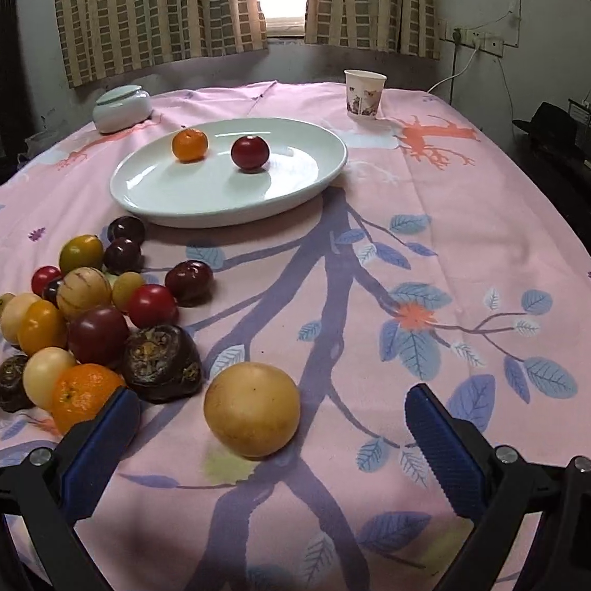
the large round tan pear-like fruit at [253, 402]_width = 4.3 centimeters.
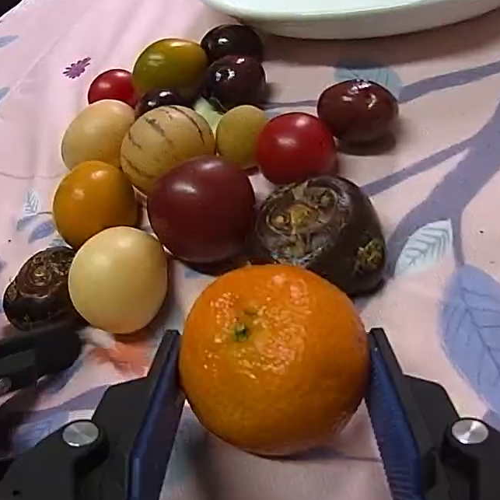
the small orange mandarin at [273, 346]_width = 4.2 centimeters.
